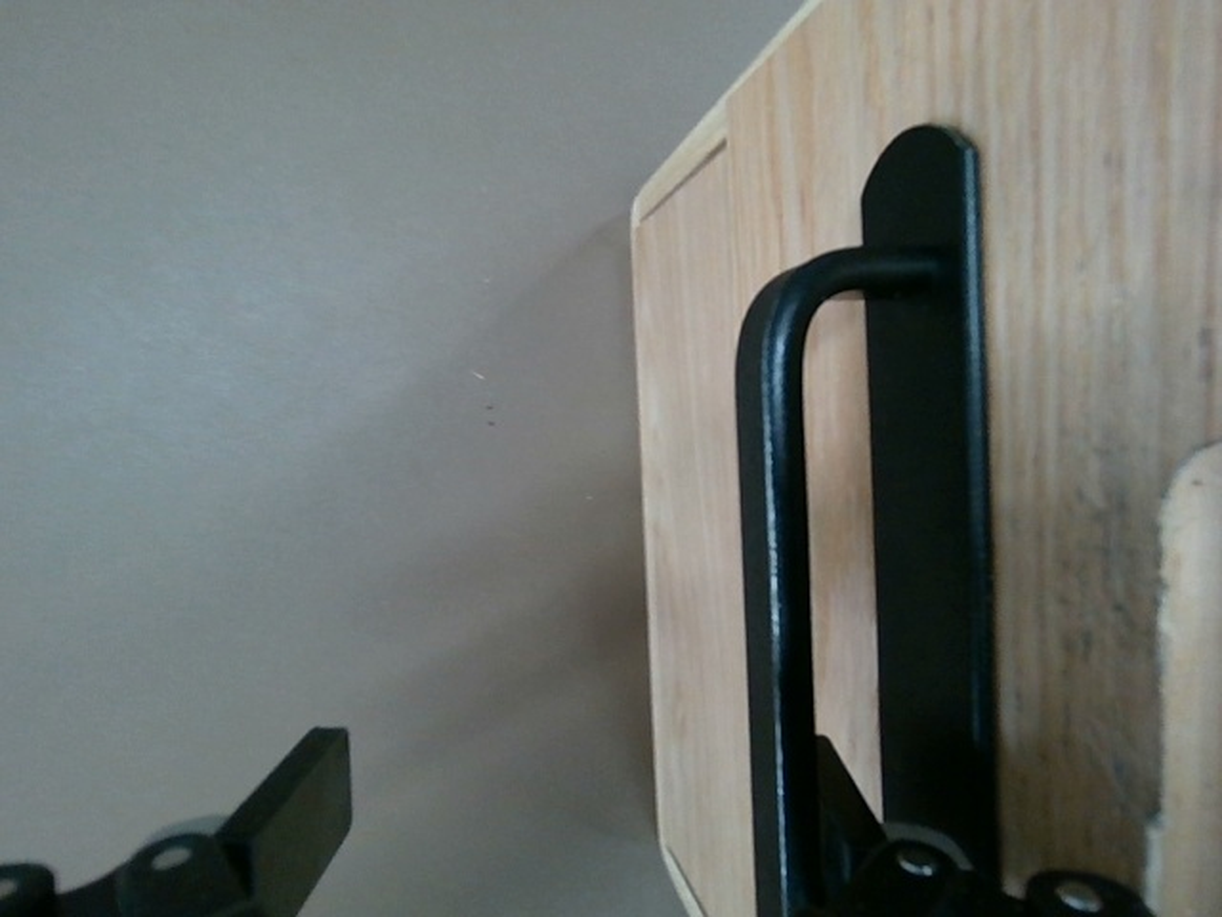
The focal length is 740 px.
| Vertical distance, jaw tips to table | 195 mm |
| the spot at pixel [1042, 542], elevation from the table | 263 mm |
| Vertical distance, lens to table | 352 mm |
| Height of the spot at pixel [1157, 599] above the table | 280 mm |
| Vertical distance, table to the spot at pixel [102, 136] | 0 mm |
